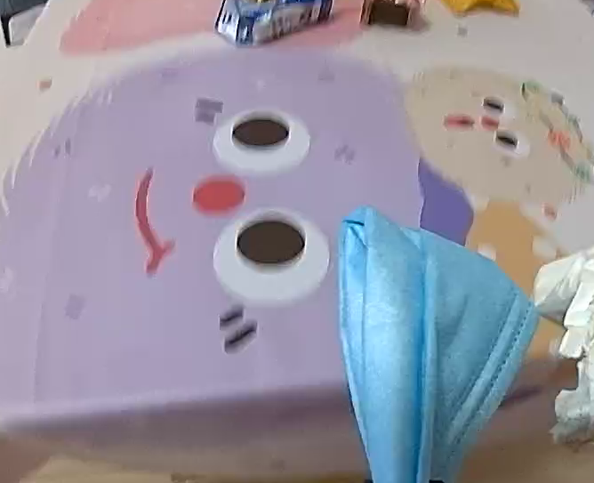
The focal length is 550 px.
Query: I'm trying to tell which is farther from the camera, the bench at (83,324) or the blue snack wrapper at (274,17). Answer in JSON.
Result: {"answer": "blue snack wrapper"}
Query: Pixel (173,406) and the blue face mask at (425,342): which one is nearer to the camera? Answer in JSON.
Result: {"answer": "blue face mask at (425,342)"}
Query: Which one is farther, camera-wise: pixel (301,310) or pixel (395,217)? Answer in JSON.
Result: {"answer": "pixel (395,217)"}
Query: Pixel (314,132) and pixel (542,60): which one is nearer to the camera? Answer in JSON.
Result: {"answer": "pixel (314,132)"}
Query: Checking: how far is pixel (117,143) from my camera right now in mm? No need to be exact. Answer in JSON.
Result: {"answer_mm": 379}
